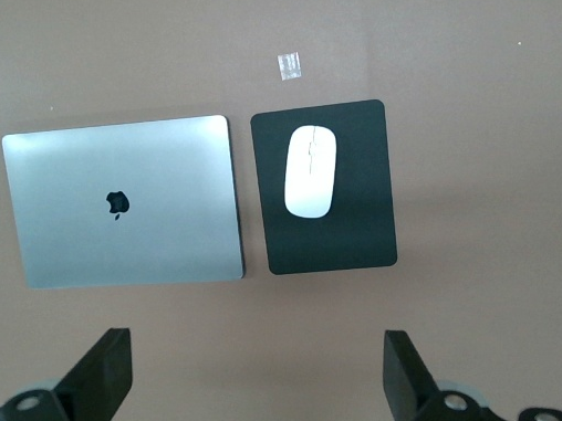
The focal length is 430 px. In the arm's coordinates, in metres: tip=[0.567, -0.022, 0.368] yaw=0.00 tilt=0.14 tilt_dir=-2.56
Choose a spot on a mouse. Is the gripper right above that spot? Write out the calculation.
Mouse: at (312, 171)
Going straight down, the gripper lands at: (311, 181)
Gap right in the image ≈ 0.001 m
Gap up in the image ≈ 0.012 m
Image right, in the arm's axes = (cos(yaw), sin(yaw)) = (cos(0.00), sin(0.00)) = (1.000, 0.000)
Image up, in the arm's axes = (-sin(yaw), cos(yaw)) = (0.000, 1.000)
Move = gap right * image right + gap up * image up = 0.001 * (1.000, 0.000) + 0.012 * (0.000, 1.000) = (0.001, 0.012) m
New position = tip + move = (0.567, -0.022) + (0.001, 0.012) = (0.568, -0.010) m
Length of the move = sqrt(0.001^2 + 0.012^2) = 0.012 m
Lined up (within 0.02 m)? 0.012 < 0.02, so yes
